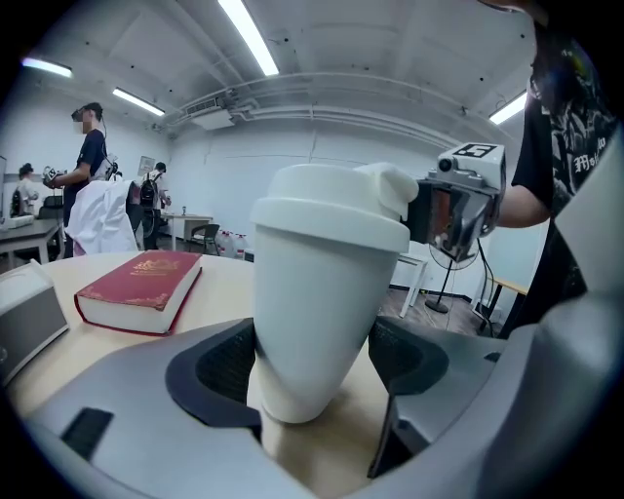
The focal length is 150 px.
Compute the depth of the table at (225, 283) in camera coordinates. No need to be exact.

about 1 ft

Compute the depth of the spot at (221, 134) in camera coordinates. No need to be exact.

about 9 ft

Compute the depth of the spot at (399, 305) in camera coordinates. No need to be exact.

about 7 ft

